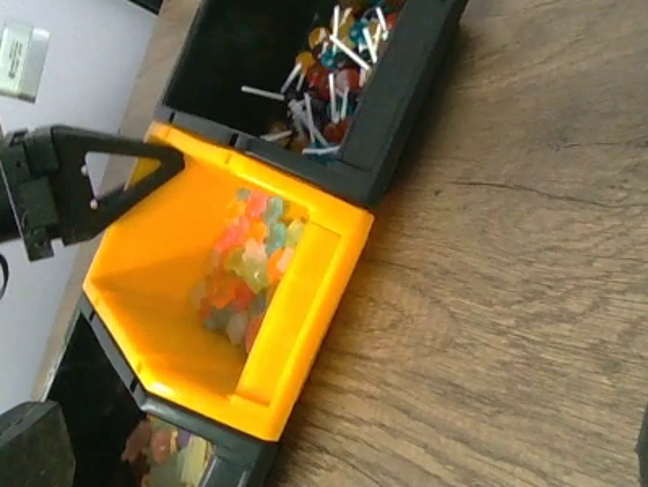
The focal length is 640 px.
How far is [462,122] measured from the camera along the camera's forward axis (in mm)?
307

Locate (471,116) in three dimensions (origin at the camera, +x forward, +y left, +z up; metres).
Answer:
(0.303, -0.072, 0.062)

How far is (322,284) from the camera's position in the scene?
30.3cm

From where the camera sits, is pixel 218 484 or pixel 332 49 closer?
pixel 218 484

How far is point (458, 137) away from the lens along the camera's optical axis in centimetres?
30.6

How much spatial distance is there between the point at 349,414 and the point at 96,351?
0.207 metres

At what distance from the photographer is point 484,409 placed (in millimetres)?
252

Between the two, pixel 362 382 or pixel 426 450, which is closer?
pixel 426 450

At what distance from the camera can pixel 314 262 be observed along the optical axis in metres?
0.302

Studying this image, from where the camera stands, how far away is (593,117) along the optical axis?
0.248m

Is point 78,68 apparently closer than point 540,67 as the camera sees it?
No

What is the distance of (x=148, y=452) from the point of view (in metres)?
0.418

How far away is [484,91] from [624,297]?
127mm

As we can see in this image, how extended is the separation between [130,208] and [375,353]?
18.4 centimetres

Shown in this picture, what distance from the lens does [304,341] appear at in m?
0.305

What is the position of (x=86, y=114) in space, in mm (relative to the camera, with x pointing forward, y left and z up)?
(819, 306, 168)

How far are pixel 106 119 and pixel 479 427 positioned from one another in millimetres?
719

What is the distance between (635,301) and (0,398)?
76.4 cm

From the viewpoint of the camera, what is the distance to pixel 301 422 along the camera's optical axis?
340 millimetres

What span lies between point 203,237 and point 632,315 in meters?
0.293

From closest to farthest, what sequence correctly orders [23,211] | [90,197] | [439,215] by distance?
[439,215]
[23,211]
[90,197]

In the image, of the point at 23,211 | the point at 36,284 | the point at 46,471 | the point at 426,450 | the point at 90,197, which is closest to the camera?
the point at 46,471

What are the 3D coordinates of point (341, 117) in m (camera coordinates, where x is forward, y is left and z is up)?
(0.366, -0.011, 0.073)
